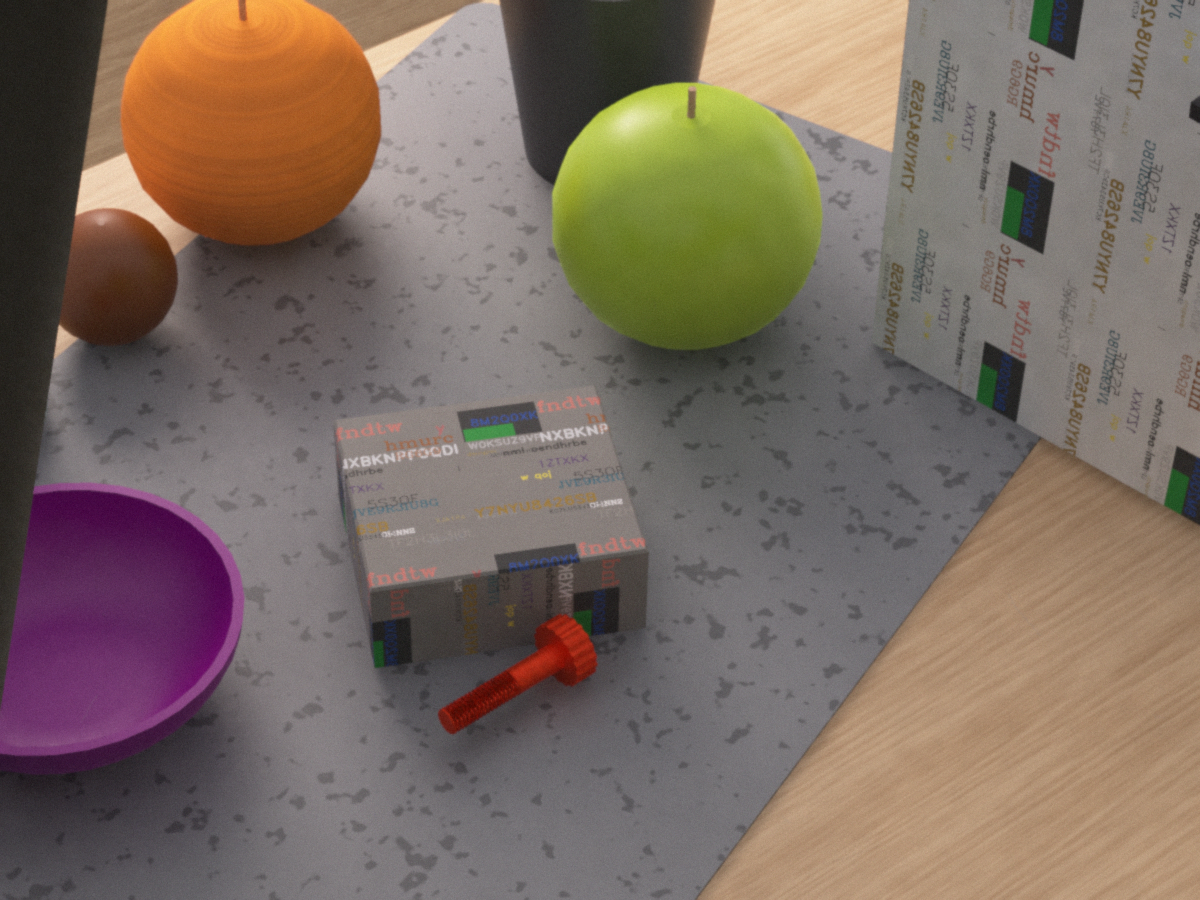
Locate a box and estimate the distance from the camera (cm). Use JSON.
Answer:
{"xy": [488, 524], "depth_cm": 78.2}

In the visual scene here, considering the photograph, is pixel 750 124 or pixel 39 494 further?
pixel 750 124

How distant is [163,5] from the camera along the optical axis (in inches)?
96.31

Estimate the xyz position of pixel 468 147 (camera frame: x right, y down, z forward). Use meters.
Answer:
(-0.045, -0.103, 0.959)

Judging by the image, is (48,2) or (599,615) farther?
(599,615)

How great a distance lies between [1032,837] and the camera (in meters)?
0.75

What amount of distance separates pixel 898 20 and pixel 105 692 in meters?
0.41

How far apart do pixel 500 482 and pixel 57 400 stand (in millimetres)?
157

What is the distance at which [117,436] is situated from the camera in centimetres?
85.3

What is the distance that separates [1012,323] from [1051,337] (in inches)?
0.55

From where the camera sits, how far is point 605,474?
79.7 centimetres

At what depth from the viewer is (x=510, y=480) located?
2.608 ft

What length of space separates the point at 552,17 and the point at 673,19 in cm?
3.8

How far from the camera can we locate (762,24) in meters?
1.02

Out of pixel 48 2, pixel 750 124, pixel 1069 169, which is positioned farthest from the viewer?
pixel 750 124

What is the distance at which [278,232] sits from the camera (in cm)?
89.3

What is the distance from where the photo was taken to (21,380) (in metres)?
0.41

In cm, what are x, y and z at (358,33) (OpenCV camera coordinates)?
(-20.8, -35.9, 242.0)
